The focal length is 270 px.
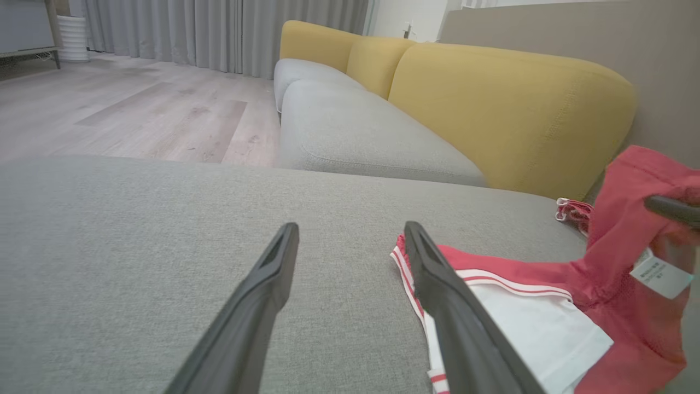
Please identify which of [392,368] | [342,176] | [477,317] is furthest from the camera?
[342,176]

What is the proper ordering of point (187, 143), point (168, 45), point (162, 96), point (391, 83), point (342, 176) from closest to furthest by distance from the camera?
point (342, 176)
point (187, 143)
point (391, 83)
point (162, 96)
point (168, 45)

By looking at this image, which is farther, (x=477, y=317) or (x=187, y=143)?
(x=187, y=143)

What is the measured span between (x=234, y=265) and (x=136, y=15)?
3.968 meters

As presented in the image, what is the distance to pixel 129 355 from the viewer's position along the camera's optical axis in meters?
0.160

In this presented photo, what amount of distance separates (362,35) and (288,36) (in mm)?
1172

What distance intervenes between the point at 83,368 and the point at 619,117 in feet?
3.474

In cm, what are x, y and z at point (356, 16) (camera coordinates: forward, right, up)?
(319.5, 8.6, 234.4)

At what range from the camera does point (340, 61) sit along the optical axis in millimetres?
2588

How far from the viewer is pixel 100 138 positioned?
3.806ft

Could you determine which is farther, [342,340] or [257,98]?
[257,98]

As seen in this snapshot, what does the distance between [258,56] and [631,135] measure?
353.0 centimetres

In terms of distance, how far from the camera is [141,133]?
50.38 inches

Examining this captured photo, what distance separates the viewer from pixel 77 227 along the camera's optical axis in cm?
23.5

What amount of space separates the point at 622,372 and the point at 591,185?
794mm

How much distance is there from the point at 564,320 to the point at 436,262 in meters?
0.241

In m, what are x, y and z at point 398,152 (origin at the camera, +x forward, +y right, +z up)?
(0.698, 0.129, 0.148)

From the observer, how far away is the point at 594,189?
2.563 feet

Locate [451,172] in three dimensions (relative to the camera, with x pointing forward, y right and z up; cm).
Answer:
(71.3, 27.2, 9.9)

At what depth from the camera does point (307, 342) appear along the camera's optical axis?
0.191 meters

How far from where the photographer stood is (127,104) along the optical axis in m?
1.591

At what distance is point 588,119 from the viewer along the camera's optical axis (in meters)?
0.648

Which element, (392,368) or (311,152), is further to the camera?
(311,152)
